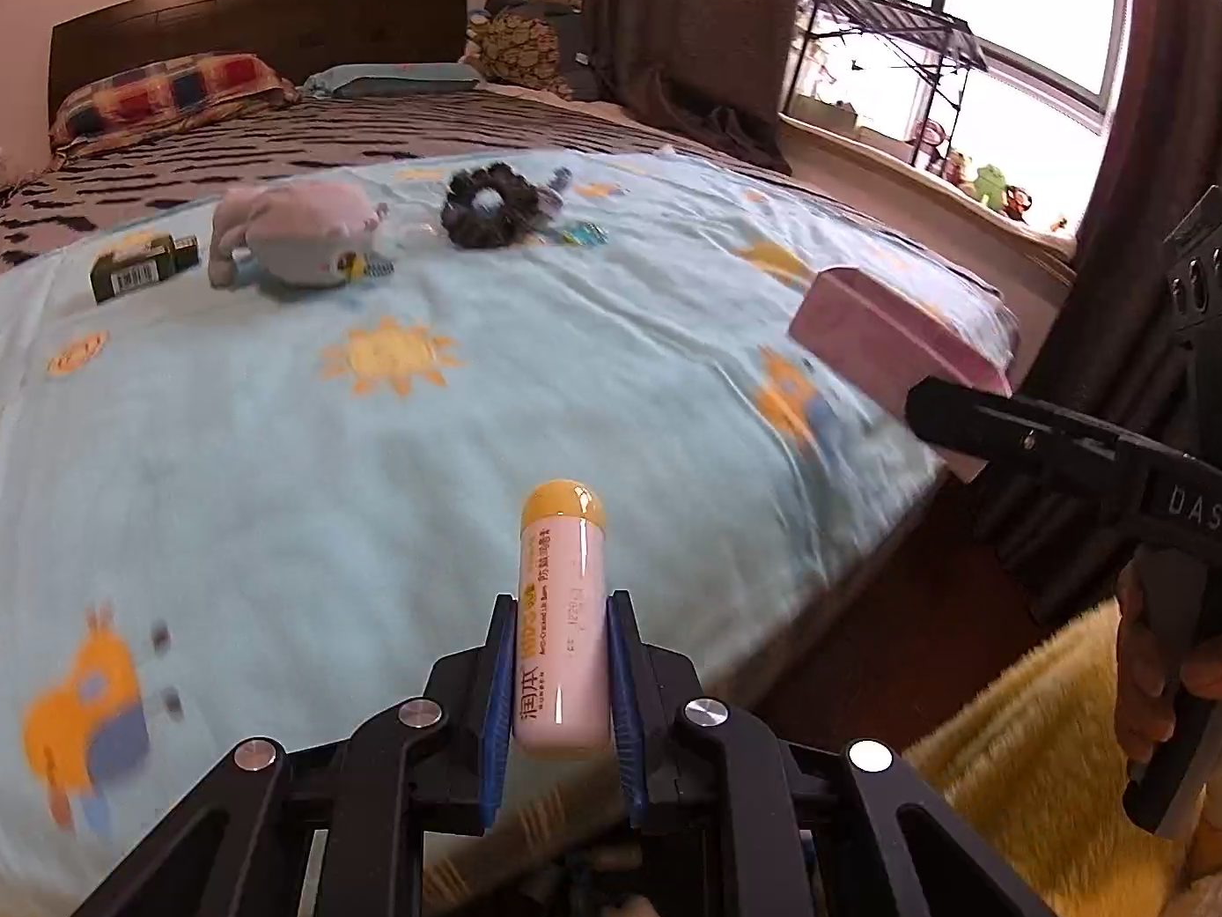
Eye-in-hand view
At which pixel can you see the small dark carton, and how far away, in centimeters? 143,265, 25.9 centimetres
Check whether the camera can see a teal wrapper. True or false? True
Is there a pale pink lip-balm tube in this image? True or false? True
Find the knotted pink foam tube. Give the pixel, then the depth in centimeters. I don't see any knotted pink foam tube in this image.
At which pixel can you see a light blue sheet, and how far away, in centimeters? 298,454, 17.2 centimetres
